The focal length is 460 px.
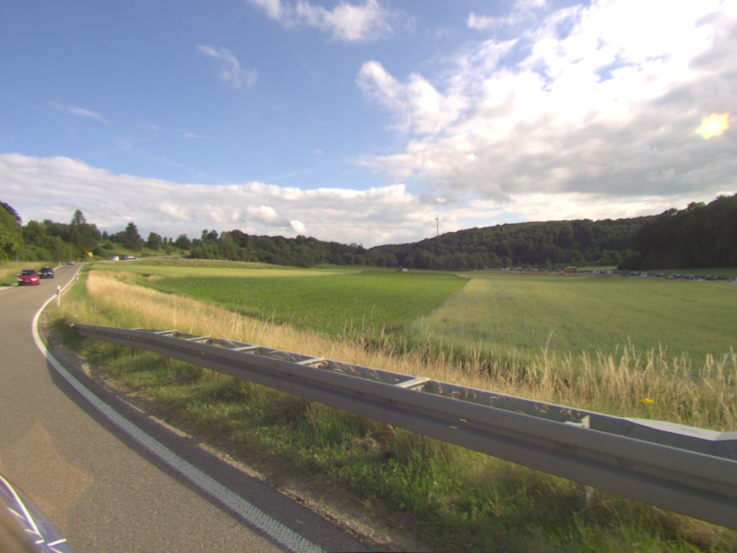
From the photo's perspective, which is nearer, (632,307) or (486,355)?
(486,355)

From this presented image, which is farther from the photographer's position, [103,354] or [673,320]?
[673,320]

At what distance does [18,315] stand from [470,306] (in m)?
39.0

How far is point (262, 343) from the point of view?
420 inches

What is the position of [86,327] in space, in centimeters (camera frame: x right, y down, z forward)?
(-660, 116, 1101)

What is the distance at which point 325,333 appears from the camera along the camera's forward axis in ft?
98.1

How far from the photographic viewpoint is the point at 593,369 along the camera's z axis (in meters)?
20.6

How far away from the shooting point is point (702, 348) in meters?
29.2

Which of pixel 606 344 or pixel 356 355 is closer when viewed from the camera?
pixel 356 355

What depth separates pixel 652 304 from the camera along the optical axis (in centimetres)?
7552

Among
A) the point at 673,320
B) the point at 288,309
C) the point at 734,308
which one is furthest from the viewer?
the point at 734,308

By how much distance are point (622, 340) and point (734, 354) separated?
6061 mm

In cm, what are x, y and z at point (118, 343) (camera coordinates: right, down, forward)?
(-444, 116, 834)

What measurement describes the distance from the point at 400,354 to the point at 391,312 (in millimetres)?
24763

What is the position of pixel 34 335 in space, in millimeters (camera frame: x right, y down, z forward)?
(-9659, 1670, 13647)

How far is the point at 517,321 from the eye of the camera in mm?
36974

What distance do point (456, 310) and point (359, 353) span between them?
73.1 feet

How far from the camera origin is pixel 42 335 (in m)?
13.8

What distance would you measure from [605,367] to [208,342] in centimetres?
1779

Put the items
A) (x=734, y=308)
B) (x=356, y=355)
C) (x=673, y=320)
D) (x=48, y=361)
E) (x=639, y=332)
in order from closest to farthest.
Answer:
(x=48, y=361) → (x=356, y=355) → (x=639, y=332) → (x=673, y=320) → (x=734, y=308)

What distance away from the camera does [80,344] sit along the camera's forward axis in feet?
36.7

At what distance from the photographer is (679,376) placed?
802 inches

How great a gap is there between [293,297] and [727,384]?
5097cm
